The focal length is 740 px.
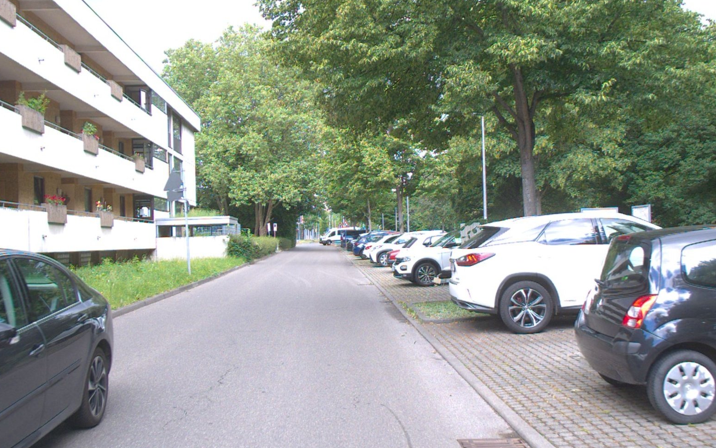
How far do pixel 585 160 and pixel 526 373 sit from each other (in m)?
32.0

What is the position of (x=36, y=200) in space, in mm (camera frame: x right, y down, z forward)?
(-11748, -834, 26887)

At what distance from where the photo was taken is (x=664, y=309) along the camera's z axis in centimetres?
585

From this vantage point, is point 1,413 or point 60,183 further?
point 60,183

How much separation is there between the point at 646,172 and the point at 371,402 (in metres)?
38.9

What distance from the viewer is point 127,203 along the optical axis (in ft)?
130

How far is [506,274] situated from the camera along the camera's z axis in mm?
11036

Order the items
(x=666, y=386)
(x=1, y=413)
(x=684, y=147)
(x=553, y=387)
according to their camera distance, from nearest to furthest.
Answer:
(x=1, y=413) → (x=666, y=386) → (x=553, y=387) → (x=684, y=147)

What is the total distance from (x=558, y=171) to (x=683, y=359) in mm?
34374

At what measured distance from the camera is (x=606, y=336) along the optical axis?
6379 millimetres

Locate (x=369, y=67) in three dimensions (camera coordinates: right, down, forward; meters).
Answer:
(0.20, -2.69, 13.48)

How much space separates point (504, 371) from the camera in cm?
833

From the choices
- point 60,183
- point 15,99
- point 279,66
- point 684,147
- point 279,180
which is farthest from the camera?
point 279,180

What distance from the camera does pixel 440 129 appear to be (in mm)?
17026

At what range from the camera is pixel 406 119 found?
16596 millimetres

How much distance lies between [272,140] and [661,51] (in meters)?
60.1

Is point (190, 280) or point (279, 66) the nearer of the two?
point (279, 66)

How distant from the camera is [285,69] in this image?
14849 mm

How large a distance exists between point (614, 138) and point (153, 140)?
2472cm

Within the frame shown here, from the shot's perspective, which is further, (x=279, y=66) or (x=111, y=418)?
(x=279, y=66)

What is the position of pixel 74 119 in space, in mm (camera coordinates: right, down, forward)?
(-12082, -4256, 31474)

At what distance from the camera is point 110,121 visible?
34.1 metres

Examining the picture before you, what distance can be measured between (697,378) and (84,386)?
4705 mm
